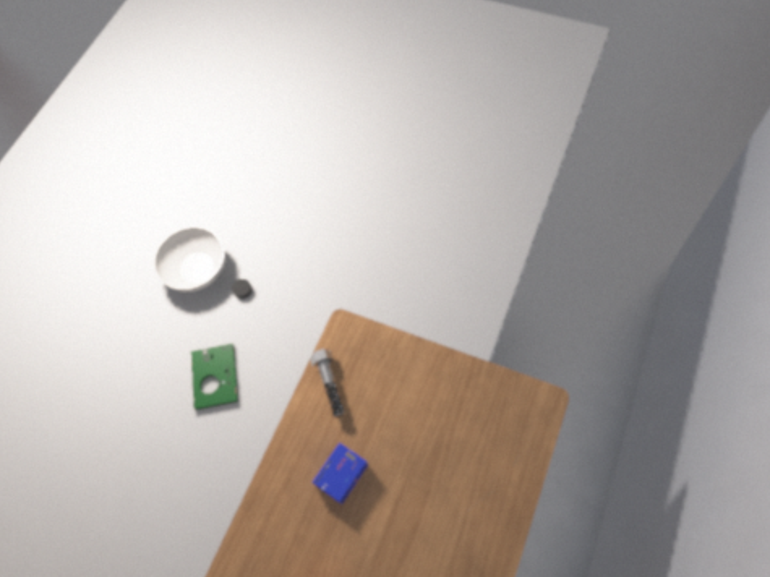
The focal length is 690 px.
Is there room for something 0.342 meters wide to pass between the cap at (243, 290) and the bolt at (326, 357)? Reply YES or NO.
NO
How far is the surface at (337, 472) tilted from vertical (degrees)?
90
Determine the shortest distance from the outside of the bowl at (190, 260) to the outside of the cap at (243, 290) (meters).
0.028
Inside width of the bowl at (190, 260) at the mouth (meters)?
0.119
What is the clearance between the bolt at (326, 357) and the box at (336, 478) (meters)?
0.042
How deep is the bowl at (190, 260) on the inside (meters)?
0.041
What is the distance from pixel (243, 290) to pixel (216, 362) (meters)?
0.131
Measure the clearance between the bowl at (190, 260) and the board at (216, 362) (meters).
0.102
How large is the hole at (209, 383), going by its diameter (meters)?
0.031
